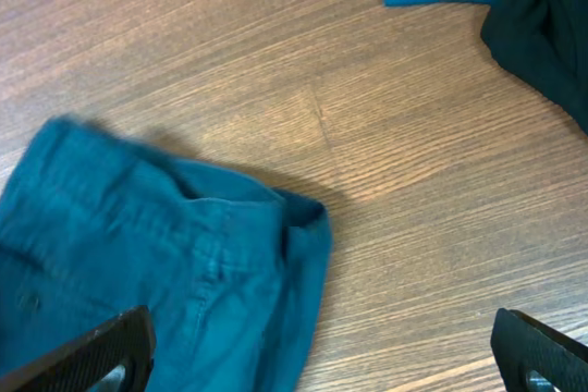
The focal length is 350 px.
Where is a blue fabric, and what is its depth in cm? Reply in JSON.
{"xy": [130, 227], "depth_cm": 26.7}
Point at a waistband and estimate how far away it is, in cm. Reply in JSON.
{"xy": [195, 205], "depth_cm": 25.7}
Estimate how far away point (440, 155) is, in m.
0.24
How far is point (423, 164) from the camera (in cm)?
24.5
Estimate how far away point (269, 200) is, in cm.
24.7
